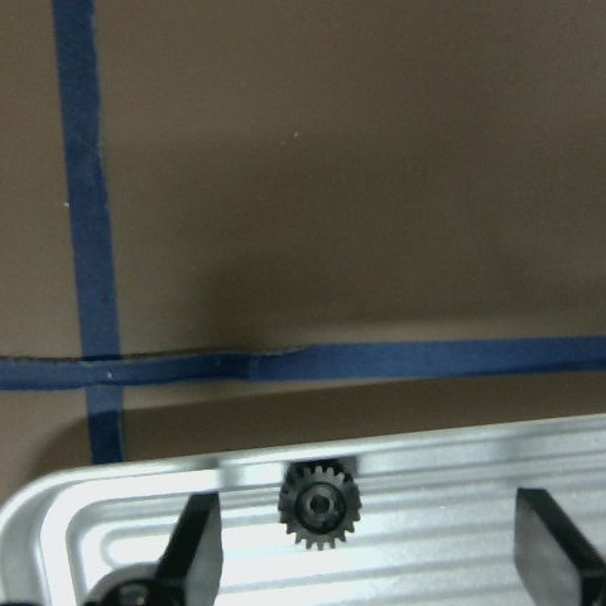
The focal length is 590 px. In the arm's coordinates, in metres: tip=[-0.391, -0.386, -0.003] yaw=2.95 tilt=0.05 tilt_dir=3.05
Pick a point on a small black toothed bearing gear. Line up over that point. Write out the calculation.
Small black toothed bearing gear: at (321, 504)
Going straight down, the gripper lands at: (363, 506)
Gap right in the image ≈ -0.012 m
Gap up in the image ≈ 0.000 m
Image right, in the arm's axes = (cos(yaw), sin(yaw)) = (cos(2.95), sin(2.95)) = (-0.982, 0.190)
Image up, in the arm's axes = (-sin(yaw), cos(yaw)) = (-0.190, -0.982)
Move = gap right * image right + gap up * image up = -0.012 * (-0.982, 0.190) + 0.000 * (-0.190, -0.982) = (0.012, -0.002) m
New position = tip + move = (-0.391, -0.386) + (0.012, -0.002) = (-0.379, -0.388) m
Distance to move = sqrt(0.012^2 + (-0.002)^2) = 0.012 m
Lined up already (within 0.02 m)? 0.012 < 0.02, so yes
